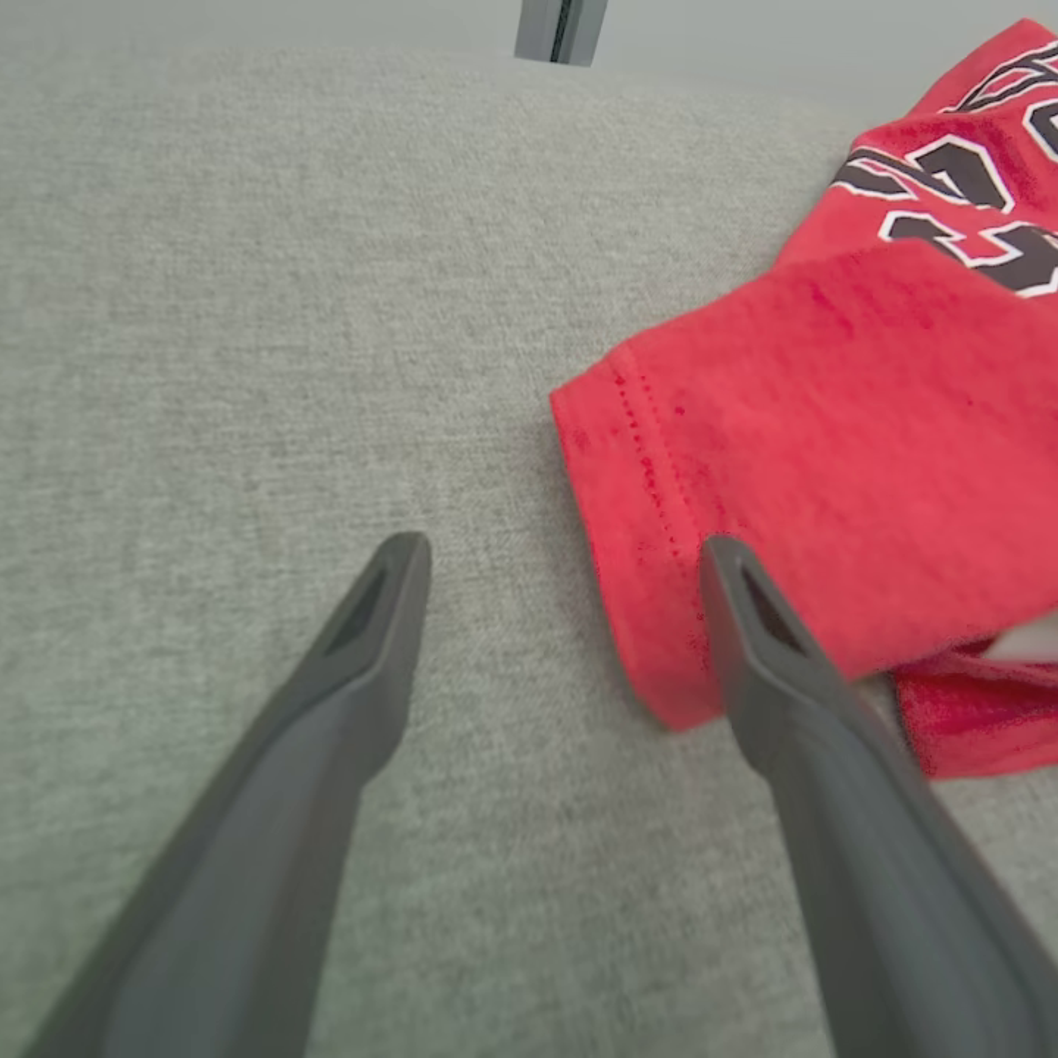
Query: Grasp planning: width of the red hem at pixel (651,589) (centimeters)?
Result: 1.7
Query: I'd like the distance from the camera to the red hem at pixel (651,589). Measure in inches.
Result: 4.5
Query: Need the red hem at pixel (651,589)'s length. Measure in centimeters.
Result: 6.5
